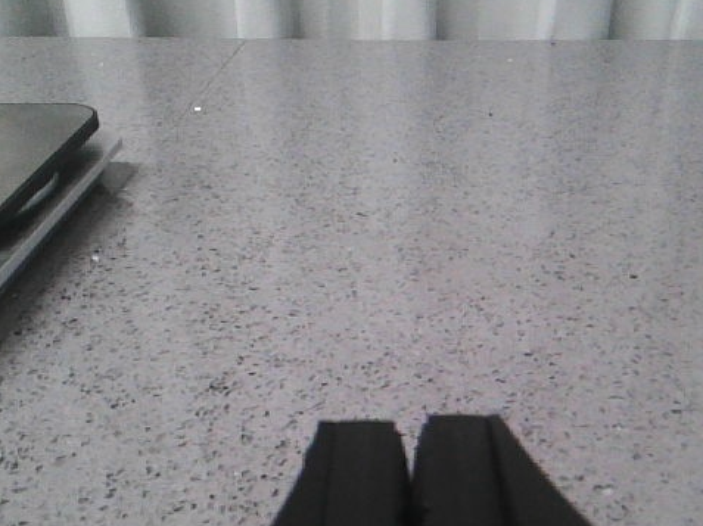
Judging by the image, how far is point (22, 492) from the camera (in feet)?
0.67

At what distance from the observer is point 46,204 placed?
31.1cm

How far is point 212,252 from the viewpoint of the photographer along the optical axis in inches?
12.49

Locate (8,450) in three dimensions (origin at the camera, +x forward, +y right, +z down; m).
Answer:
(0.218, -0.099, 0.054)

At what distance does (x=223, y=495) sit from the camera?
0.653 feet

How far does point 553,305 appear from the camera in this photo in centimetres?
27.4

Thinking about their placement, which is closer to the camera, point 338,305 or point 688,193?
point 338,305

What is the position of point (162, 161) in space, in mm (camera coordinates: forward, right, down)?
(412, -104, -56)

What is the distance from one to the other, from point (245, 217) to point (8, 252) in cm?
10.6

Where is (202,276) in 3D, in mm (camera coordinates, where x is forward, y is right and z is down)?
(301, -61, 5)

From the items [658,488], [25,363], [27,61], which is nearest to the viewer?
[658,488]

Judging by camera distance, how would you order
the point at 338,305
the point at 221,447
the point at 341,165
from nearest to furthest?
the point at 221,447
the point at 338,305
the point at 341,165

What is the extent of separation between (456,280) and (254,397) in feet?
0.33

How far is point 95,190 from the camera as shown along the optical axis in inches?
14.85

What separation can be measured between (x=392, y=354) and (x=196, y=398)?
0.07 meters

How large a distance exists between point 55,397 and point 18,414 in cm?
1.1

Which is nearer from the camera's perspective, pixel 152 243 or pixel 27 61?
pixel 152 243

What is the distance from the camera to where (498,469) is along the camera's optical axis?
3.62 inches

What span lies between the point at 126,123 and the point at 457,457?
41.8 centimetres

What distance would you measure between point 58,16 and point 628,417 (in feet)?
2.18

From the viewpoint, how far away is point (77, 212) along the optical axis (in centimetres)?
35.5

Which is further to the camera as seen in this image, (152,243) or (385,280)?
(152,243)

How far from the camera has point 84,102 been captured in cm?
50.7
